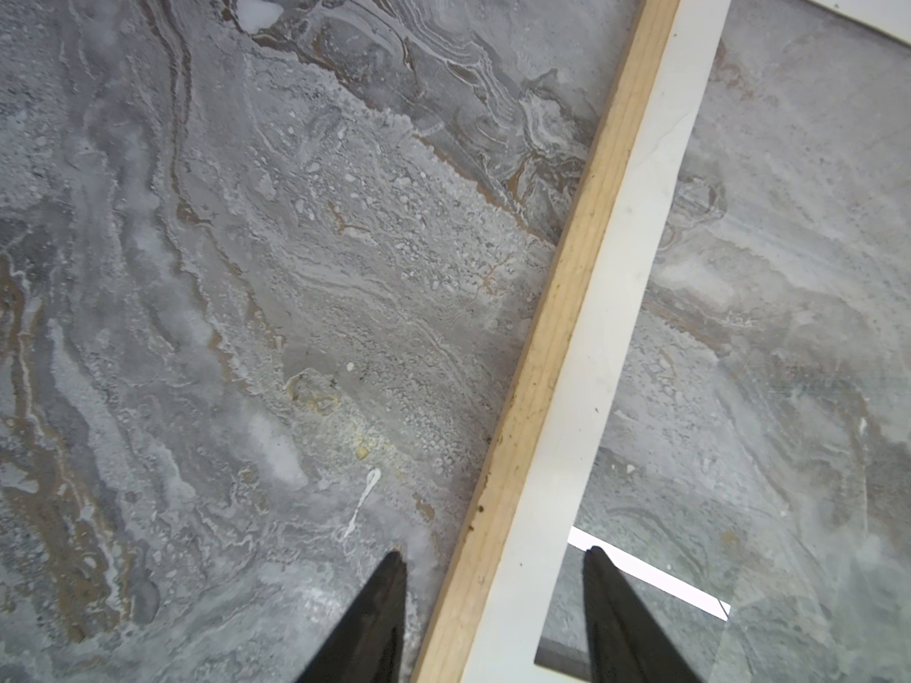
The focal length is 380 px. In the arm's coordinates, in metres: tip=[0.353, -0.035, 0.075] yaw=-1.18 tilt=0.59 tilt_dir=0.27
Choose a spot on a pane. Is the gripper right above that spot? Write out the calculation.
Pane: pixel (821, 470)
Spot straight below the gripper: (479, 517)
Offset right in the picture ≈ 0.154 m
Offset up in the picture ≈ 0.010 m
Picture right, in the arm's axes = (cos(yaw), sin(yaw)) = (cos(-1.18), sin(-1.18)) = (0.381, -0.925)
Picture up, in the arm's axes = (-sin(yaw), cos(yaw)) = (0.925, 0.381)
Move = offset right * picture right + offset up * picture up = 0.154 * (0.381, -0.925) + 0.010 * (0.925, 0.381) = (0.068, -0.139) m
New position = tip + move = (0.353, -0.035) + (0.068, -0.139) = (0.421, -0.174) m
Length of the move = sqrt(0.068^2 + (-0.139)^2) = 0.155 m
Lined up (within 0.02 m)? 0.155 >= 0.02, so no
